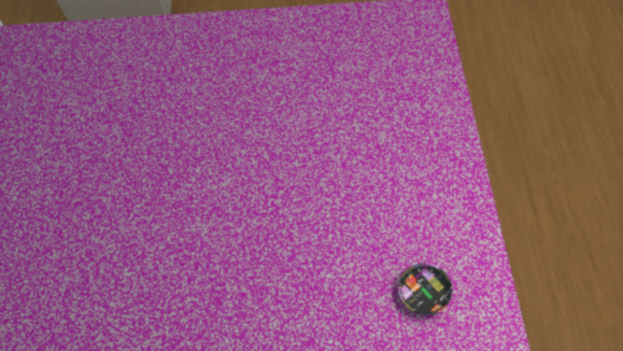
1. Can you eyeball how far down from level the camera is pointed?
59 deg.
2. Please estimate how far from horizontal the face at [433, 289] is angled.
0 deg.
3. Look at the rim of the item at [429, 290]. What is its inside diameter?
9.1 centimeters.
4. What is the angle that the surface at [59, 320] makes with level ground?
0 deg.
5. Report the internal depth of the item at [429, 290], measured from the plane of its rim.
2.1 centimeters.
